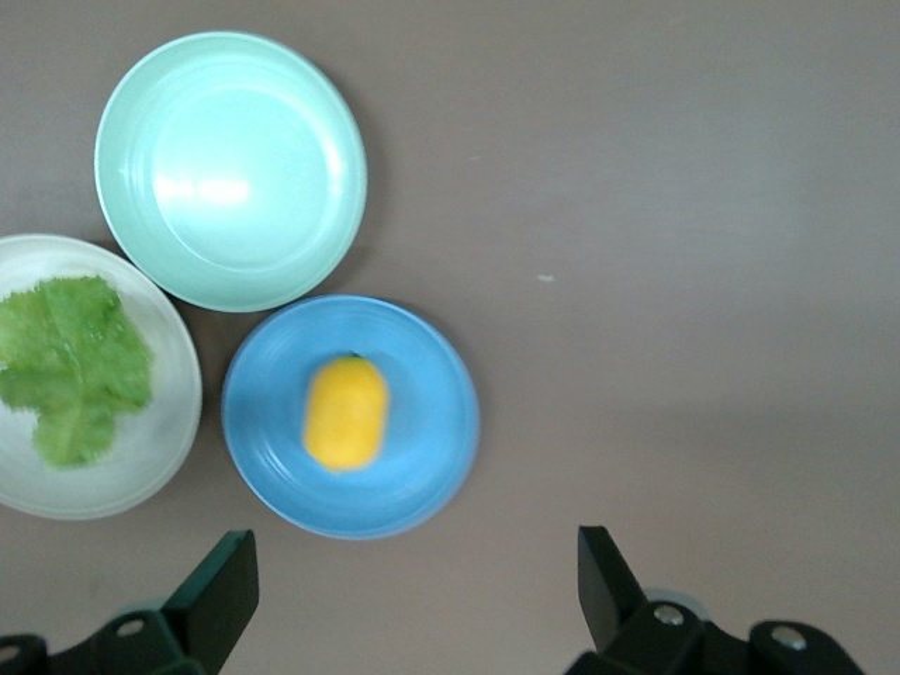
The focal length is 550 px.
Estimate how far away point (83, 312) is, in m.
0.394
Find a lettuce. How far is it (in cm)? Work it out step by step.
Pixel: (76, 362)
Edge pixels: (75, 279), (75, 464)
Apparent size = 464 - 279 = 185 px
True size ≈ 13.8 cm
Depth = focal length * true size / apparent size = 550 * 13.8 / 185 = 41.0 cm
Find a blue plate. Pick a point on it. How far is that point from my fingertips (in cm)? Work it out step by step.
Where the fingertips would meet: at (417, 537), depth ≈ 16.4 cm
Blue plate: at (380, 499), depth ≈ 44.7 cm
Forward = object depth - fingertip depth = 44.7 - 16.4 = 28.3 cm
Right of the fingertips ≈ -4.9 cm
Down from the fingertips ≈ 7.2 cm
Straight-line distance = sqrt(forward^2 + right^2 + down^2) = sqrt(28.3^2 + (-4.9)^2 + 7.2^2) = 29.6 cm
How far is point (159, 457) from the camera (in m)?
0.430
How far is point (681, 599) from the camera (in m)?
0.472
